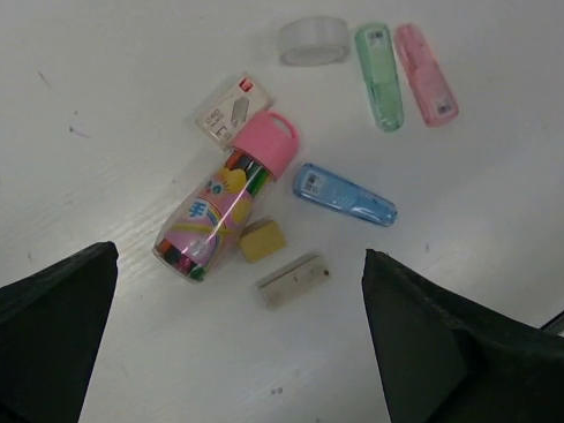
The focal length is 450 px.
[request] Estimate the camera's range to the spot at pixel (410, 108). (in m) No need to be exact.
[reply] 0.37 m
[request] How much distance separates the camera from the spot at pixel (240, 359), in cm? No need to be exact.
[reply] 34 cm
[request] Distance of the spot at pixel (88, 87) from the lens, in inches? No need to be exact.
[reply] 13 in
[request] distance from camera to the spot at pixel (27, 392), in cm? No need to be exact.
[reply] 9 cm
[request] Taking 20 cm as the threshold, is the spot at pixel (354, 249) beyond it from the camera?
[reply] yes
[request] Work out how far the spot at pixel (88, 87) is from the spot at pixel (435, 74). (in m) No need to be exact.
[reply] 0.27 m
